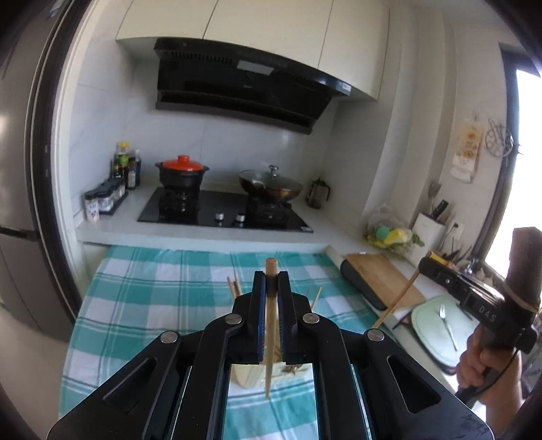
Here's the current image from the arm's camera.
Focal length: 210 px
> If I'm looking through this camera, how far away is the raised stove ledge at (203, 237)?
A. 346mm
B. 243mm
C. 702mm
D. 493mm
C.
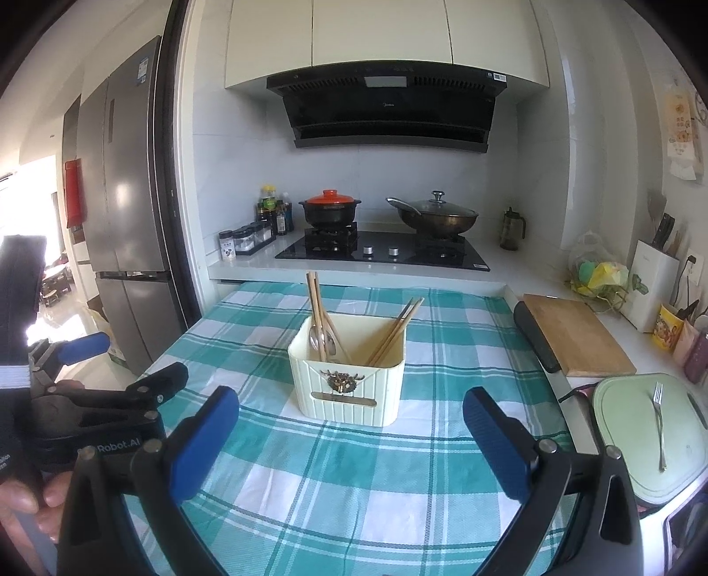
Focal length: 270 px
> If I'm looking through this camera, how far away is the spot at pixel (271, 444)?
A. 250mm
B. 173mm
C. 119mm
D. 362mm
D.
